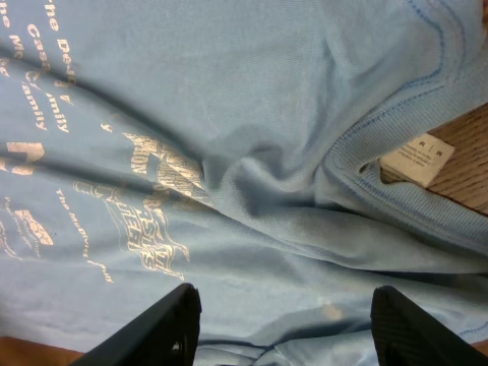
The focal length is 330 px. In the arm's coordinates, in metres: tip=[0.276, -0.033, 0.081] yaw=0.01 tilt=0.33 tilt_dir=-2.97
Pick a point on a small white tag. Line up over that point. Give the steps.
Small white tag: pixel (415, 162)
Where the gripper would land: (340, 175)
Error right in the picture: about 0.034 m
Error up in the picture: about 0.012 m
Picture right, in the arm's axes = (cos(yaw), sin(yaw)) = (cos(0.01), sin(0.01)) = (1.000, 0.010)
Picture up, in the arm's axes = (-sin(yaw), cos(yaw)) = (-0.010, 1.000)
Move = error right * picture right + error up * picture up = 0.034 * (1.000, 0.010) + 0.012 * (-0.010, 1.000) = (0.034, 0.012) m
New position = tip + move = (0.276, -0.033) + (0.034, 0.012) = (0.310, -0.021) m
Length of the move = sqrt(0.034^2 + 0.012^2) = 0.036 m
Lined up before moving (within 0.02 m)? 0.036 >= 0.02, so no
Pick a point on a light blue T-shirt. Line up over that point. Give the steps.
Light blue T-shirt: pixel (182, 125)
Where the gripper would land: (340, 175)
Error right in the picture: about -0.096 m
Error up in the picture: about 0.014 m
Picture right, in the arm's axes = (cos(yaw), sin(yaw)) = (cos(0.01), sin(0.01)) = (1.000, 0.010)
Picture up, in the arm's axes = (-sin(yaw), cos(yaw)) = (-0.010, 1.000)
Move = error right * picture right + error up * picture up = -0.096 * (1.000, 0.010) + 0.014 * (-0.010, 1.000) = (-0.096, 0.013) m
New position = tip + move = (0.276, -0.033) + (-0.096, 0.013) = (0.180, -0.020) m
Length of the move = sqrt((-0.096)^2 + 0.013^2) = 0.097 m
Lined up before moving (within 0.02 m)? 0.097 >= 0.02, so no
